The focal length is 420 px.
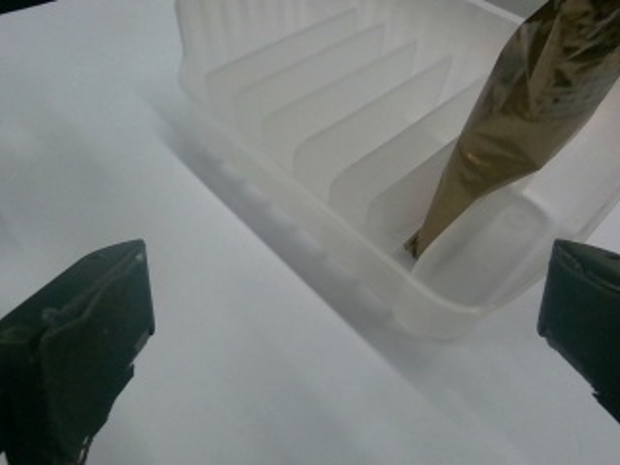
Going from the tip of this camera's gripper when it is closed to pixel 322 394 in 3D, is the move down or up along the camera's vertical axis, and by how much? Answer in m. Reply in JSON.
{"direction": "down", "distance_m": 0.069}

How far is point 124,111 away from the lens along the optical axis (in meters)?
0.310

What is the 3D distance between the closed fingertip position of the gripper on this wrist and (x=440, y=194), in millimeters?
104

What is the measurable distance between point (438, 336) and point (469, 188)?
0.073 meters

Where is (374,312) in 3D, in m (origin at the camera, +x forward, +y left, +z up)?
(0.222, -0.034, -0.042)

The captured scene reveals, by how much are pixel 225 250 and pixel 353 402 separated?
108 millimetres

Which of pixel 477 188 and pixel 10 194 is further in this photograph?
pixel 10 194

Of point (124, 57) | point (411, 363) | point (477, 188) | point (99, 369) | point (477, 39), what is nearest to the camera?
point (99, 369)

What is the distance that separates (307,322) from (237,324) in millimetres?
36

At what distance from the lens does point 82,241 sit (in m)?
0.243

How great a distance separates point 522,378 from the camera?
203 millimetres

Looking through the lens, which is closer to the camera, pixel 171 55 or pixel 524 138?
pixel 524 138

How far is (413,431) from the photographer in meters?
0.189

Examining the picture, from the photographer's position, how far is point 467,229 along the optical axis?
0.223 m

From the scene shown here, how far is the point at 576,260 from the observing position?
80 millimetres

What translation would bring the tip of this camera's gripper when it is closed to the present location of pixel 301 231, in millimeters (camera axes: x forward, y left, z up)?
(139, 14, 7)

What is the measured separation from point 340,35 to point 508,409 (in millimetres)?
243

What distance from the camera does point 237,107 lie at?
0.230 meters

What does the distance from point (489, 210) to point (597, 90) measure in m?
0.095

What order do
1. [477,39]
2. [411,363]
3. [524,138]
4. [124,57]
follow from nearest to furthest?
[524,138] < [411,363] < [477,39] < [124,57]

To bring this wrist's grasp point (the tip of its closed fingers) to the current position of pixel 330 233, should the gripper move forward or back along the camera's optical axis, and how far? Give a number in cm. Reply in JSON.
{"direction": "forward", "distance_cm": 10.3}

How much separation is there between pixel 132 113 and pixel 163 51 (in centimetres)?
8.2

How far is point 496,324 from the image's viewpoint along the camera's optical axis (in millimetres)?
219

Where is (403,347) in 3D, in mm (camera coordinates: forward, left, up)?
(211, -47, -58)

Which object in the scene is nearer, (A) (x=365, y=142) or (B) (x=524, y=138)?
(B) (x=524, y=138)

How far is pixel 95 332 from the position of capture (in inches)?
2.71

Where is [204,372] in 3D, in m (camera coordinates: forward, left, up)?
(0.202, 0.051, -0.068)
